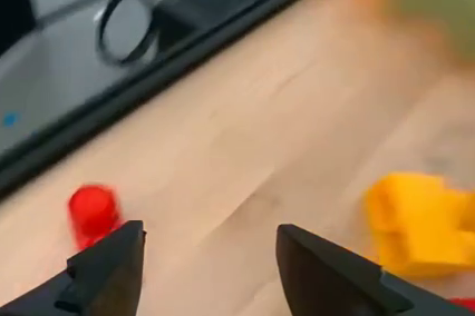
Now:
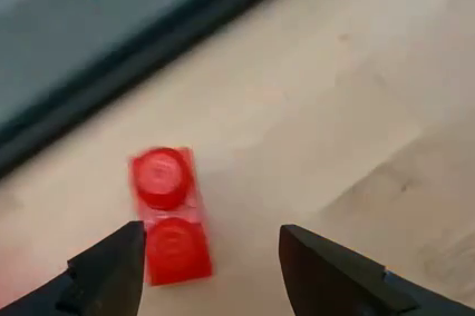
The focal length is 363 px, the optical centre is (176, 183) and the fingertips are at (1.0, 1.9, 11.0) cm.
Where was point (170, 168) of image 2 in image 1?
[103, 202]
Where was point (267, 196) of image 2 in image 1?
[178, 221]
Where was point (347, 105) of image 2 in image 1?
[223, 155]
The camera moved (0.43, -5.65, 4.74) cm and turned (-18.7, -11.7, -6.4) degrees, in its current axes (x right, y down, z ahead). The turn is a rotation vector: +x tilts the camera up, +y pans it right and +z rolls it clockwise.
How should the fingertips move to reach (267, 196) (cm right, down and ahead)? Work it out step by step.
Same point in image 1: (178, 221)
Lens distortion: small
Without the rotation = (178, 221) rotated by (18.7, 11.7, 6.4) degrees = (257, 105)
Parallax in y = 105 - 196 = -91 px
Pixels from centre = 105 - 183 = -78 px
Depth = (focal length * move down - pixels from centre * move ahead) / parallax = (363 * (-5.65) - (-78) * 4.74) / (-91) = (-2050.95 - (-369.72)) / (-91) = -1681.23 / (-91) = 18.5 cm
Right of the camera = (x - centre x) * depth / focal length = (267 - 176) * 18.5 / 363 = 4.6 cm
Down from the camera = (y - centre y) * depth / focal length = (196 - 183) * 18.5 / 363 = 0.7 cm
Offset = (right, down, depth) - fingertips = (4.6, 0.7, 18.5) - (1.0, 1.9, 11.0) = (3.6, -1.2, 7.5) cm
Between the fingers? no
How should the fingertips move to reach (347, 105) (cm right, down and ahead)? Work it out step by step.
Same point in image 1: (223, 155)
Lens distortion: small
Without the rotation = (223, 155) rotated by (18.7, 11.7, 6.4) degrees = (320, 34)
Parallax in y = 34 - 105 = -71 px
Pixels from centre = 34 - 183 = -149 px
Depth = (focal length * move down - pixels from centre * move ahead) / parallax = (363 * (-5.65) - (-149) * 4.74) / (-71) = (-2050.95 - (-706.26)) / (-71) = -1344.69 / (-71) = 18.9 cm
Right of the camera = (x - centre x) * depth / focal length = (347 - 176) * 18.9 / 363 = 8.9 cm
Down from the camera = (y - centre y) * depth / focal length = (105 - 183) * 18.9 / 363 = -4.1 cm
Offset = (right, down, depth) - fingertips = (8.9, -4.1, 18.9) - (1.0, 1.9, 11.0) = (7.9, -6.0, 7.9) cm
Between the fingers? no
